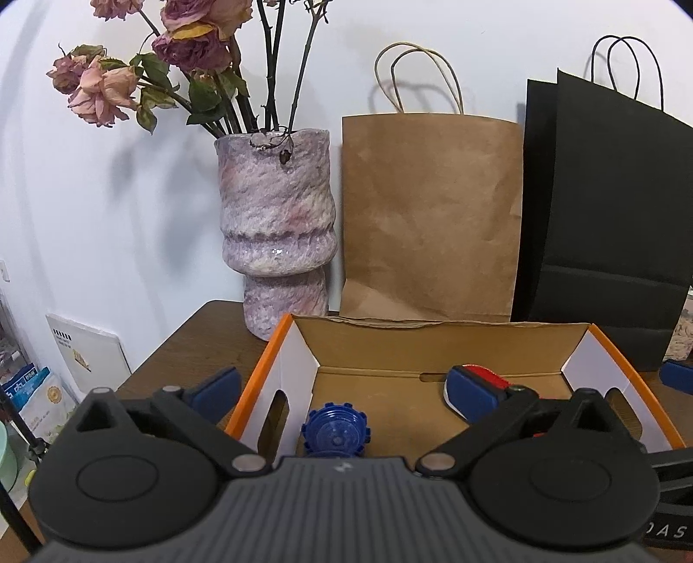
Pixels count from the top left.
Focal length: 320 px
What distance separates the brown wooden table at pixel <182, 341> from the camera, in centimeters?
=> 37.6cm
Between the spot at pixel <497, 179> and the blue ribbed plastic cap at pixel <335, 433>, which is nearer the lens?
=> the blue ribbed plastic cap at pixel <335, 433>
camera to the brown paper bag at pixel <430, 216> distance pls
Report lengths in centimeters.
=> 32.6cm
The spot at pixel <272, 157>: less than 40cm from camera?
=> yep
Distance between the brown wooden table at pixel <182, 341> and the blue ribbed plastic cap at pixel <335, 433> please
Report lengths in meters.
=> 0.252m
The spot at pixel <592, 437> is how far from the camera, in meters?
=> 0.055m
